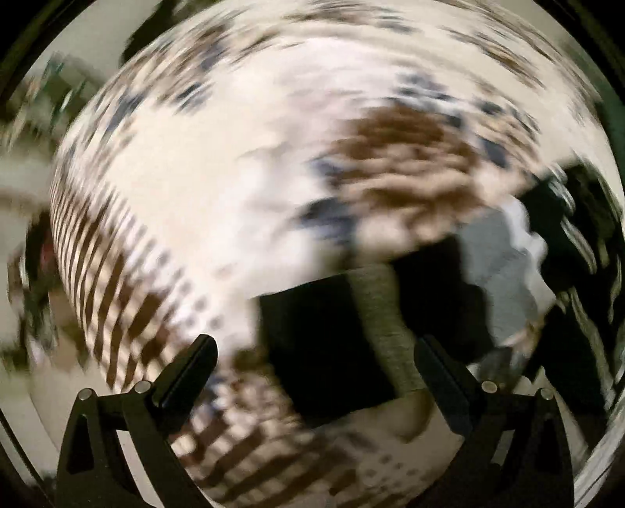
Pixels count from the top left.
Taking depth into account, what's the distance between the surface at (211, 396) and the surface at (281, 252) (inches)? 6.6 in
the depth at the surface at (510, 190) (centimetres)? 20.8 cm
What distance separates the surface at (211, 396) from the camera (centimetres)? 20.1 cm
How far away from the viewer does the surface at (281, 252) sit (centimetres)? 23.8 cm
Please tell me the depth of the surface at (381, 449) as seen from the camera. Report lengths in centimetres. 18.9 cm
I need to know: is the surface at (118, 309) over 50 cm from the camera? no
